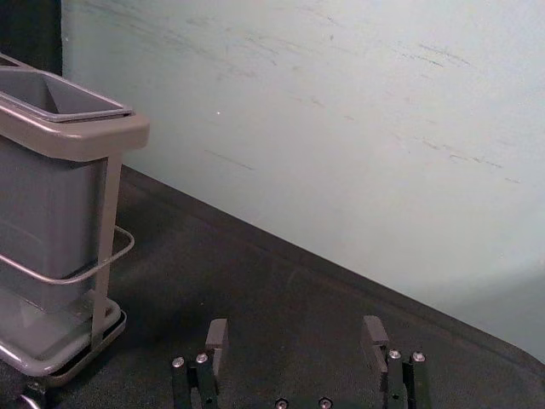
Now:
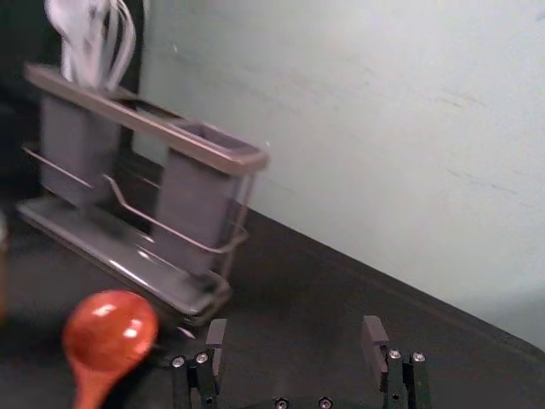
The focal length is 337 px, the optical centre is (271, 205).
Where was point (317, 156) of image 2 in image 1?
[276, 127]
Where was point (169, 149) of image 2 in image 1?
out of view
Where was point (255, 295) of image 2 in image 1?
[168, 322]
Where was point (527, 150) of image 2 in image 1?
[514, 116]
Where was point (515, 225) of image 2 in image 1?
[497, 202]
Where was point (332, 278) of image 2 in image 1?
[283, 283]
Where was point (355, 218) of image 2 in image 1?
[321, 198]
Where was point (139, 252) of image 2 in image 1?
out of view
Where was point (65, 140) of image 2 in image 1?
out of view
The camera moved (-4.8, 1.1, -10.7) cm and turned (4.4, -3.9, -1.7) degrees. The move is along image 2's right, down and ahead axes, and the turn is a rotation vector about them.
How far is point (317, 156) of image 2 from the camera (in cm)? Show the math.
In image 1: (276, 127)
Lens distortion: small
Corrected for the turn = (276, 127) rotated by (-4.4, 3.9, 1.7) degrees = (301, 154)
Parallax in x = 301 - 317 = -16 px
Pixels from centre = 301 - 271 = 30 px
Depth = (focal length · move right - pixels from centre · move ahead) / parallax = (337 · (-4.8) - 30 · (-10.7)) / (-16) = (-1617.6 - (-321)) / (-16) = -1296.6 / (-16) = 81.0 cm
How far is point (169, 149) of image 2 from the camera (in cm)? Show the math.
In image 1: out of view, so can't triangulate
Depth by eye ≈ 27.4 cm
